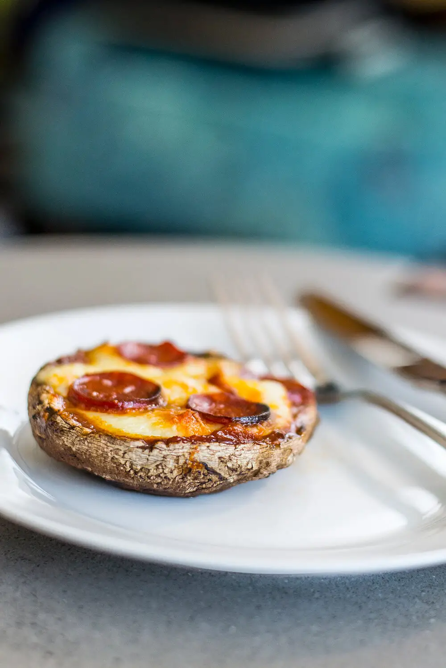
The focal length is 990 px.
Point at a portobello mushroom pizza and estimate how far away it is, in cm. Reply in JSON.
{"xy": [168, 417], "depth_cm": 32.0}
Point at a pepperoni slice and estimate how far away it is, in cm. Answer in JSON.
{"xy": [113, 392], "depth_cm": 32.9}
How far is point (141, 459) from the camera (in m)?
0.305
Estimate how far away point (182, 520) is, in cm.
30.3
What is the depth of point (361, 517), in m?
0.319
